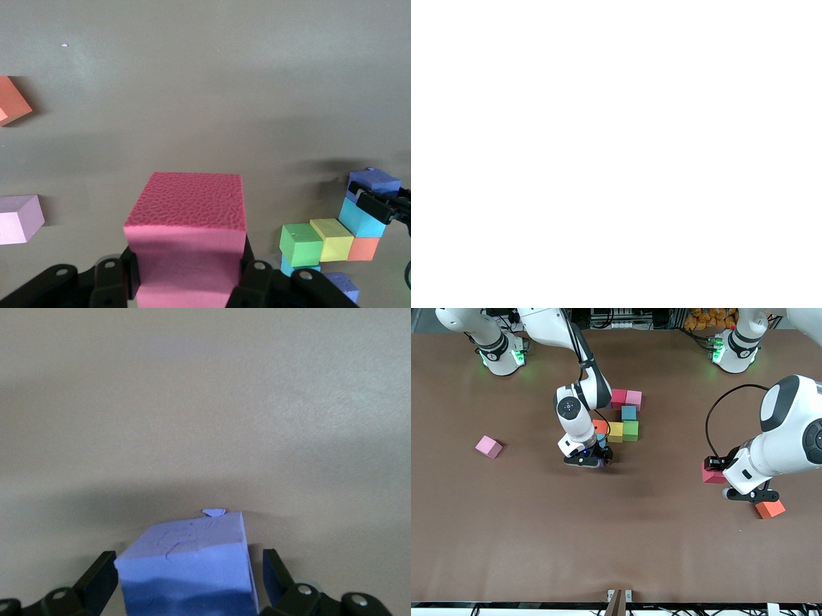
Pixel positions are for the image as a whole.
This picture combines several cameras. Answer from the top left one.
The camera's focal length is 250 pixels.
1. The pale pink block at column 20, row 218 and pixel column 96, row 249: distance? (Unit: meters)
0.155 m
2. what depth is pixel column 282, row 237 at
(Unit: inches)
21.2 in
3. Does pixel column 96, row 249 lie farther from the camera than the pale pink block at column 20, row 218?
yes
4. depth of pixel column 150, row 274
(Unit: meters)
0.129 m
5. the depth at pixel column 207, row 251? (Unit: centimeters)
11.9 cm
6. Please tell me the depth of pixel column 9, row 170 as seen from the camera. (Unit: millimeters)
425 mm
